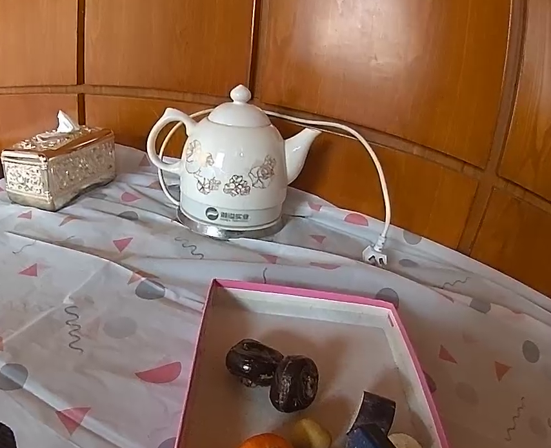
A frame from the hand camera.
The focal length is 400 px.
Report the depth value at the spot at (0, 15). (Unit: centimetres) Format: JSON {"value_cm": 72.6}
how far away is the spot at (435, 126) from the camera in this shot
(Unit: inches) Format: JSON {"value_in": 21.3}
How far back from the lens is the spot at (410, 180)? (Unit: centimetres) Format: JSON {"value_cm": 58.1}
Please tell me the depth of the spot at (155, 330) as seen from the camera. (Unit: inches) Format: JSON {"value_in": 13.1}
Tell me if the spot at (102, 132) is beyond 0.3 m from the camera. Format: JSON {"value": true}
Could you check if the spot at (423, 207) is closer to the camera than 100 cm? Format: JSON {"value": true}
